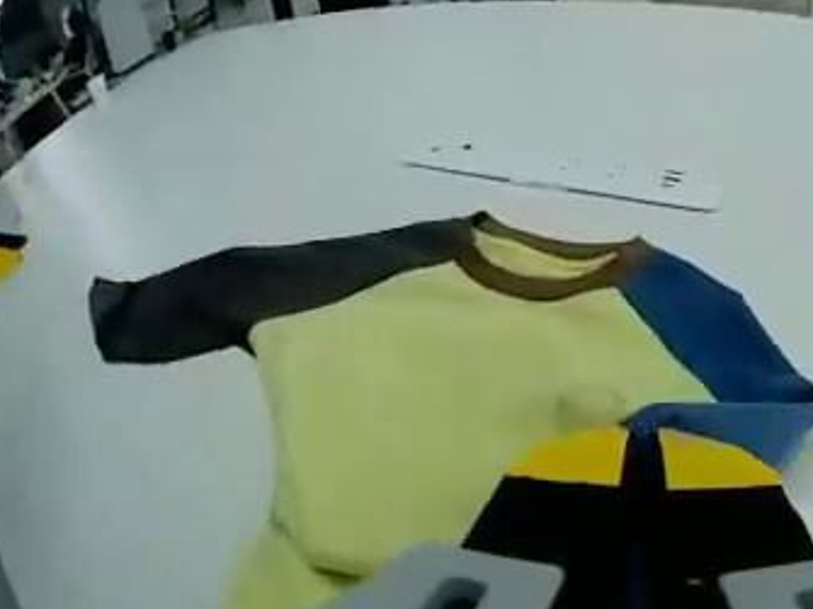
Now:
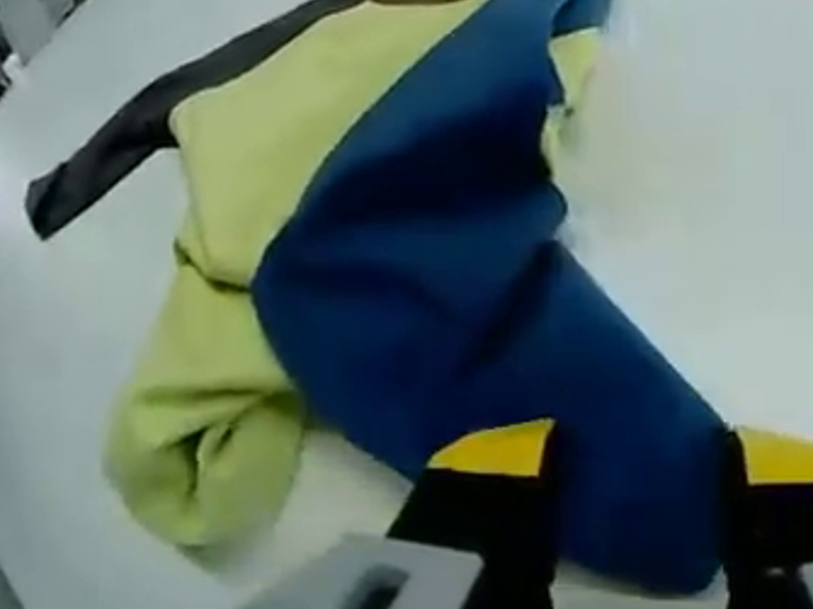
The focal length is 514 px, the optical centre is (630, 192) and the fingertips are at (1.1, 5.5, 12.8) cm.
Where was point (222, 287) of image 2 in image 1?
[324, 572]
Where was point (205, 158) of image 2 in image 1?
[291, 411]
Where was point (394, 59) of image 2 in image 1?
[480, 364]
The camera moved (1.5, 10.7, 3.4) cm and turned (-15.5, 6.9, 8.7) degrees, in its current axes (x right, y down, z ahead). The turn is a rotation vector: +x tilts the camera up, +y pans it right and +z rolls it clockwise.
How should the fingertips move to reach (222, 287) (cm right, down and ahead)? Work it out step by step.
Match in image 1: (324, 572)
Lens distortion: too large to triangulate
Depth by eye: about 13.3 cm
Right of the camera: about -14.0 cm
Down from the camera: about 3.3 cm
From the fingertips = (right, down, depth) - fingertips = (-14.0, 3.3, 13.3) - (1.1, 5.5, 12.8) = (-15.1, -2.2, 0.5) cm
If I closed now, would that point be between the fingertips? no
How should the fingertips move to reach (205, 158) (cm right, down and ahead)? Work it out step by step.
Match in image 1: (291, 411)
Lens distortion: too large to triangulate
Depth by eye: about 16.9 cm
Right of the camera: about -18.8 cm
Down from the camera: about -1.5 cm
From the fingertips = (right, down, depth) - fingertips = (-18.8, -1.5, 16.9) - (1.1, 5.5, 12.8) = (-19.9, -7.0, 4.1) cm
If I closed now, would that point be between the fingertips? no
